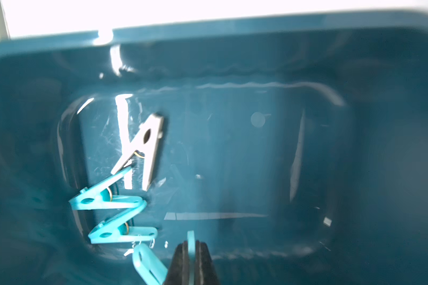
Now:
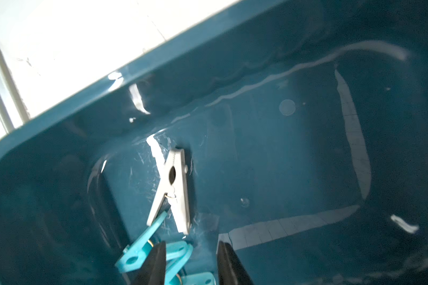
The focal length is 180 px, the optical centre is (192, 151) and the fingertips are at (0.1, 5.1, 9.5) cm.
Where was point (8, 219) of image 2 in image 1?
out of view
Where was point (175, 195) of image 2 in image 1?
[144, 155]
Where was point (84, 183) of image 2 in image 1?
[57, 117]
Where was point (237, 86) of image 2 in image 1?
[224, 80]
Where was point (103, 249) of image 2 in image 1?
[59, 185]
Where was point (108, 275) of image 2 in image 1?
[58, 209]
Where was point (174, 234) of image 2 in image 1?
[133, 189]
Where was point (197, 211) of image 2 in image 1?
[159, 175]
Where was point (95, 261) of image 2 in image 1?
[48, 194]
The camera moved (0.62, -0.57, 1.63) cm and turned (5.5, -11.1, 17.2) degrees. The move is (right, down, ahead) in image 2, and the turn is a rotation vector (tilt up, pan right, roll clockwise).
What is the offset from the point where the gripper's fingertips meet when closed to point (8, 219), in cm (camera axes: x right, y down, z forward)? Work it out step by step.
In image 1: out of view, so can't triangulate
Estimated depth ≈ 9.1 cm
Right of the camera ≈ -9.4 cm
Down from the camera ≈ 3.3 cm
Offset = (right, down, depth) - fingertips = (-9.4, 3.3, 9.1) - (0.1, 5.1, 9.5) = (-9.5, -1.8, -0.4) cm
Between the fingers? no
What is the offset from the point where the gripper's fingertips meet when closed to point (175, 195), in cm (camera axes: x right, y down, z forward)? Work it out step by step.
In image 1: (144, 155)
Lens distortion: small, but non-square pixels can throw off triangulation
Estimated depth ≈ 12.2 cm
Right of the camera ≈ -1.2 cm
Down from the camera ≈ 2.8 cm
Offset = (right, down, depth) - fingertips = (-1.2, 2.8, 12.2) - (0.1, 5.1, 9.5) = (-1.3, -2.3, 2.7) cm
Between the fingers? no
